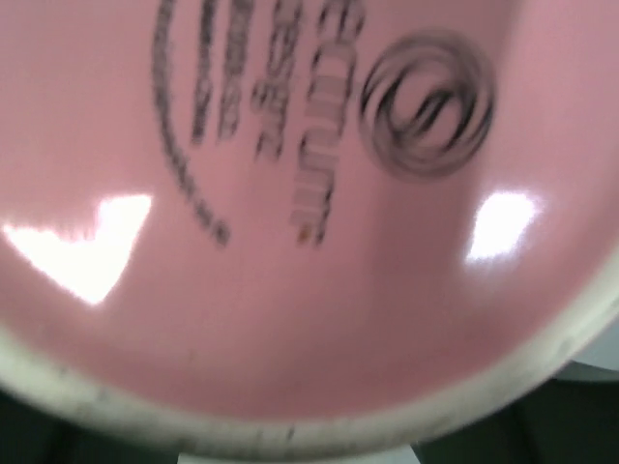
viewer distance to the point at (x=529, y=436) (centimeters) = 5.8
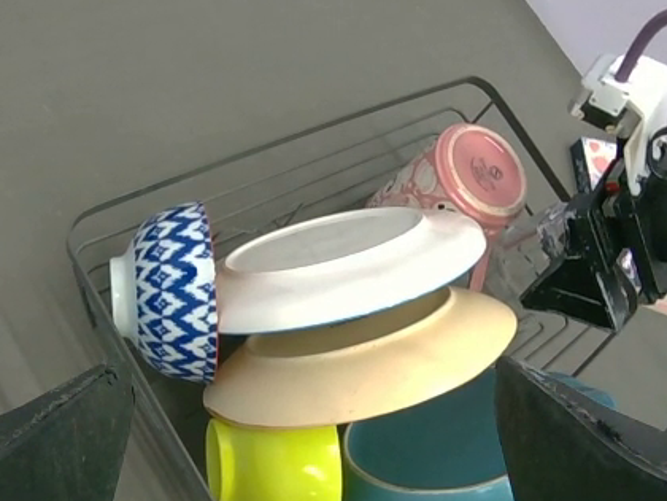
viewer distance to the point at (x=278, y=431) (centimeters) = 32.6
